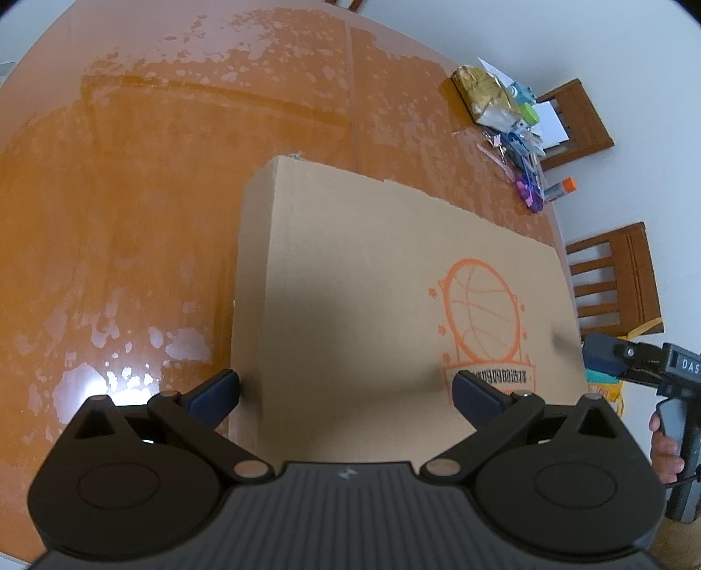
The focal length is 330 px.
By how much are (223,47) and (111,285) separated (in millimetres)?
292

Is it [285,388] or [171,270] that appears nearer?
[285,388]

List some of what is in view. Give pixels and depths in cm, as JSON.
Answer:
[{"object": "worn orange table", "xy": [131, 210], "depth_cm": 20.7}, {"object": "closed cardboard box", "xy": [373, 298], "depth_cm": 16.4}]

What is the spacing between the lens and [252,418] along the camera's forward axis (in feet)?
0.414

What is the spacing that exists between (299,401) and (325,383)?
0.046ft

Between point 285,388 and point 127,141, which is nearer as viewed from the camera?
point 285,388

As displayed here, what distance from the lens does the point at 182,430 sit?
6.9cm

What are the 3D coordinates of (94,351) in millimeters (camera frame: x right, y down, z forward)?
(-174, 36, 176)

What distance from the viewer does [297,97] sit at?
0.306 meters

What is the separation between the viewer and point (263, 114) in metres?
0.282

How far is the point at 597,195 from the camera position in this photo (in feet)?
2.965

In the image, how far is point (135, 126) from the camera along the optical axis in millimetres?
217

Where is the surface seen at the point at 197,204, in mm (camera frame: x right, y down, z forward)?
(-119, -74, 234)

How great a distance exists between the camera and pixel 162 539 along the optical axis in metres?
0.035

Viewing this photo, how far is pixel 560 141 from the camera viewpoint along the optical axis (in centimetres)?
96.8

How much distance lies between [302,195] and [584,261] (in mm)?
1054

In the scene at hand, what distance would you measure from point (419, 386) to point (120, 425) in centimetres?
13.5

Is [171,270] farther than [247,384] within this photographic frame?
Yes
